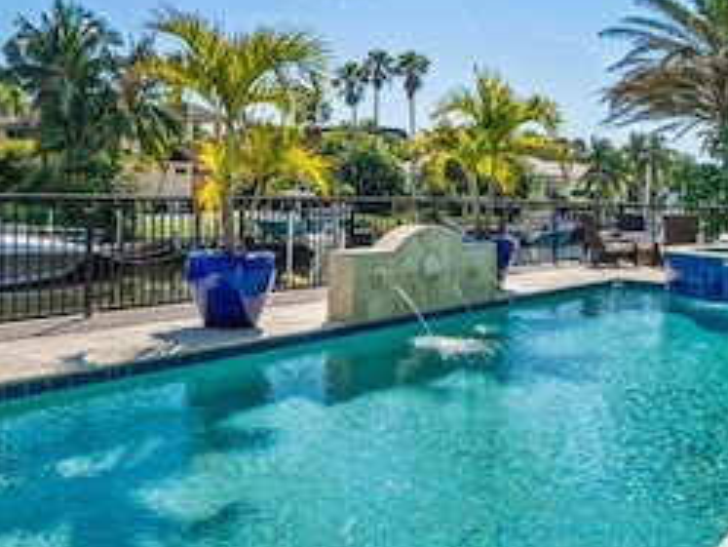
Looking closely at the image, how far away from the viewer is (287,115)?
7951mm

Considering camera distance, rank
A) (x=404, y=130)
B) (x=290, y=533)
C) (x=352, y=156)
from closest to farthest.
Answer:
(x=290, y=533) < (x=352, y=156) < (x=404, y=130)

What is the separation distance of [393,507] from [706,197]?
14260 millimetres

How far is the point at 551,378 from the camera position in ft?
23.1

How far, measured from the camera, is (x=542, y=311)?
10.6 meters

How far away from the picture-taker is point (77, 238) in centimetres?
1158

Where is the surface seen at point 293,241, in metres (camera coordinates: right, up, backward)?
(-0.98, 0.49, -11.70)

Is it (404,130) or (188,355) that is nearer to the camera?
(188,355)

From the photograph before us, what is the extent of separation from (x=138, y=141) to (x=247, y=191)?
2093 centimetres

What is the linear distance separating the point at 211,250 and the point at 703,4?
48.8 ft

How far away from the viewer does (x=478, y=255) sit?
32.9 ft

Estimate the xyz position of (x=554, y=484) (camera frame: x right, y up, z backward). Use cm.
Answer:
(98, -107, -460)

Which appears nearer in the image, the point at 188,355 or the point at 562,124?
the point at 188,355

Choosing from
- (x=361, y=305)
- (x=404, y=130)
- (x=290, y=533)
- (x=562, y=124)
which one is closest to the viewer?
(x=290, y=533)

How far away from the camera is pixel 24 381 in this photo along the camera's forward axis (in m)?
5.41

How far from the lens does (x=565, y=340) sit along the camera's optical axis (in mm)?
8742

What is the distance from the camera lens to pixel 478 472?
15.6 ft

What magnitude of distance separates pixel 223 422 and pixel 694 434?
3.00 metres

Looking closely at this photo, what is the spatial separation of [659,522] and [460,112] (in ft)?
29.0

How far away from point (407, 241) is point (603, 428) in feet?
12.3

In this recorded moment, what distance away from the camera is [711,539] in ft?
13.1

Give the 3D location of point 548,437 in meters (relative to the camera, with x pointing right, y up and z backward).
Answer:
(1.13, -0.99, -5.44)

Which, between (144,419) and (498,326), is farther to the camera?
(498,326)
